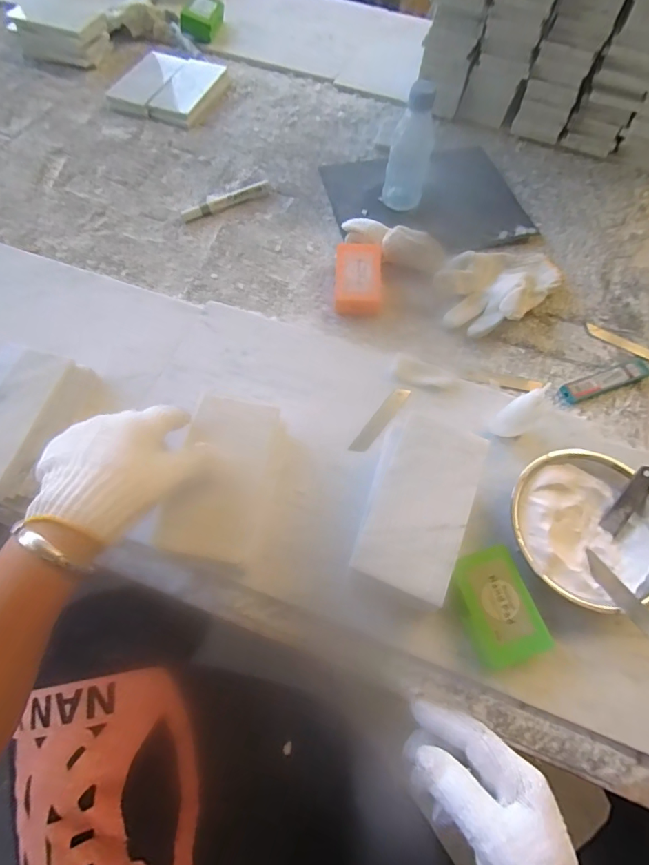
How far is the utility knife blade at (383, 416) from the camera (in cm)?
49.9
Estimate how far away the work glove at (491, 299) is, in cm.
58.8
